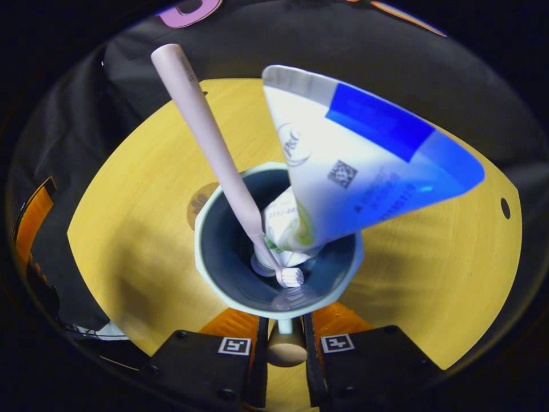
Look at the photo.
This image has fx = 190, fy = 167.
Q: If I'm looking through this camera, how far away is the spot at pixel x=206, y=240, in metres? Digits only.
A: 0.085
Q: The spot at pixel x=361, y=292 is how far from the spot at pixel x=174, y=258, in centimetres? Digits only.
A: 22.6
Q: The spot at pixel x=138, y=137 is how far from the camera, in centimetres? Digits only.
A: 32.5
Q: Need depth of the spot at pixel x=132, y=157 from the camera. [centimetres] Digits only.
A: 28.9
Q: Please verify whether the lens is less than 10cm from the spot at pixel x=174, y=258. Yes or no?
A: no
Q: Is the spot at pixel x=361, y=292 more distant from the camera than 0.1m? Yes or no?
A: yes
